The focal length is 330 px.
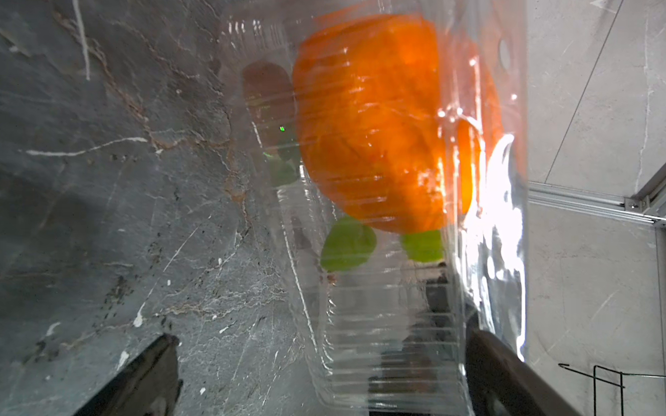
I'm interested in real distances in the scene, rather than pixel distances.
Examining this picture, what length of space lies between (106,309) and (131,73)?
0.237 ft

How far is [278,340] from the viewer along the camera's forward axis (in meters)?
0.225

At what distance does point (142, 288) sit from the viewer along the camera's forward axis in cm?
12.2

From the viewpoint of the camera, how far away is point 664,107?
1.662ft

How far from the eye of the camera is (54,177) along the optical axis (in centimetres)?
8.8

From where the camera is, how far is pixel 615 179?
0.678 metres

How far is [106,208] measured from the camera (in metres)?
0.103

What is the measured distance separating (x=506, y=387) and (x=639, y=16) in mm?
544

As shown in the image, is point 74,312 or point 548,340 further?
point 548,340

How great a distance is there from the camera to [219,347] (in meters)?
0.171

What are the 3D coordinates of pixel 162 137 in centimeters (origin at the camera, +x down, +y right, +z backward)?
(-2.4, -6.0, -11.5)

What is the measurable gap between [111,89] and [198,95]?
0.109 ft

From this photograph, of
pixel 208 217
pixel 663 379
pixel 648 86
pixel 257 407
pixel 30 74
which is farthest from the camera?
pixel 663 379

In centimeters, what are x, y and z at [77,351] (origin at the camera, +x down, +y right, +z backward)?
(4.1, -7.9, -10.6)

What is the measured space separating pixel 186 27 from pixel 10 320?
3.80 inches

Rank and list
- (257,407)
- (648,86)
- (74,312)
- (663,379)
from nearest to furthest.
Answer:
(74,312), (257,407), (648,86), (663,379)

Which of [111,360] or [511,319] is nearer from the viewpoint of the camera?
[111,360]

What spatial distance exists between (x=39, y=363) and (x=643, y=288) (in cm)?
89.3

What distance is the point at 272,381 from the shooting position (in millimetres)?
229

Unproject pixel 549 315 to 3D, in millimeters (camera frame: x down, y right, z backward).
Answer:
(195, 429, -704)

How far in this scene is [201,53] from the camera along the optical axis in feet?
0.397

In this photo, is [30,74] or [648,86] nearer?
[30,74]

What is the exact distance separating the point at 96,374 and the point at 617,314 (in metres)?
0.840
